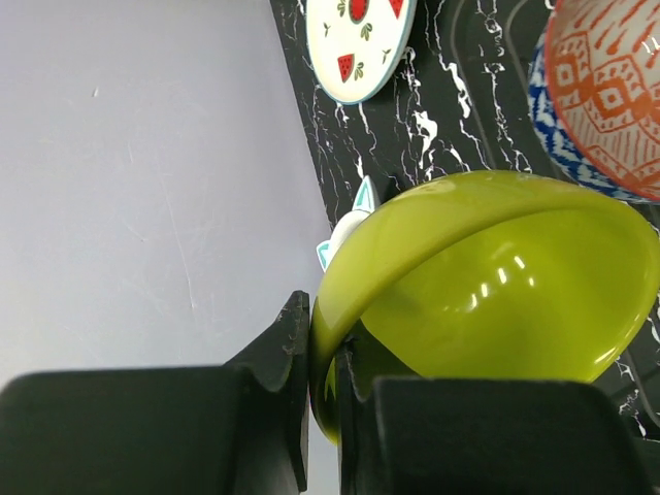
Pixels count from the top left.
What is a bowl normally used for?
A bowl is normally used for holding or serving food.
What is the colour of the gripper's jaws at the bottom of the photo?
The gripper's jaws are black.
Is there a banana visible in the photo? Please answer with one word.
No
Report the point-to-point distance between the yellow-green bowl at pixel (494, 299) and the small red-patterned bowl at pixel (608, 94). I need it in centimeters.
13.7 cm
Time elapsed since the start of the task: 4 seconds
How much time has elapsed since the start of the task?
4 seconds
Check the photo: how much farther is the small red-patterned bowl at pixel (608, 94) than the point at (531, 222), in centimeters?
5.9 cm
